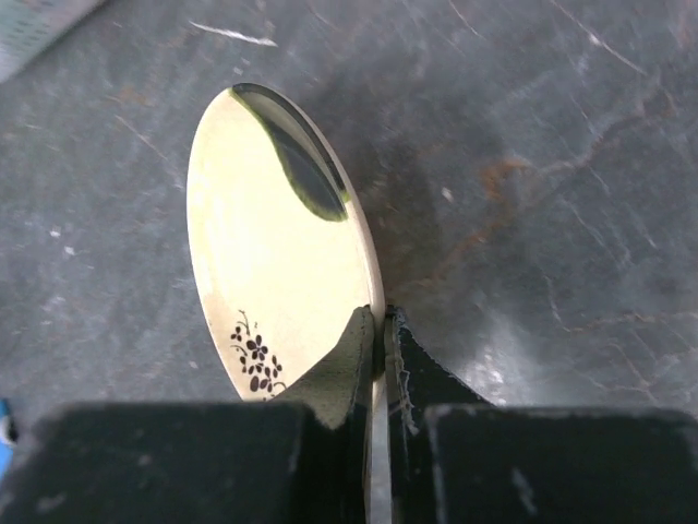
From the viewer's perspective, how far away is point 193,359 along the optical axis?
0.949 ft

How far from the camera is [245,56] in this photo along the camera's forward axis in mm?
248

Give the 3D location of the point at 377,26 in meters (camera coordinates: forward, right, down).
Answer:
(0.200, 0.013, -0.100)

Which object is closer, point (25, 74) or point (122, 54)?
point (122, 54)

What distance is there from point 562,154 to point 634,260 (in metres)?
0.043

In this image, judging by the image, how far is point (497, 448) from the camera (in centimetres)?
3.1

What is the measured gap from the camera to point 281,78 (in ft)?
0.767

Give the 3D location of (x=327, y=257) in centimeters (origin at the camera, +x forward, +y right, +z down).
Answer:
(18.7, -0.8, -0.2)

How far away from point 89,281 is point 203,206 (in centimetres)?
17.2

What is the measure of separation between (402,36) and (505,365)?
0.139 metres

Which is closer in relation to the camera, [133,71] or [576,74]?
[576,74]

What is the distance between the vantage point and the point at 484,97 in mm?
174

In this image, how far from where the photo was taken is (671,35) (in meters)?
0.138

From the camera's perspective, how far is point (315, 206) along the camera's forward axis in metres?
0.183

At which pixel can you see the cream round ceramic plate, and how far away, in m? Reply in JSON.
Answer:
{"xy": [275, 240], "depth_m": 0.209}

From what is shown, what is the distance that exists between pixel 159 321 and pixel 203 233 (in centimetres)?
9.5

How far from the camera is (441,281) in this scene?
190 mm

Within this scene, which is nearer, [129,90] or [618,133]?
[618,133]
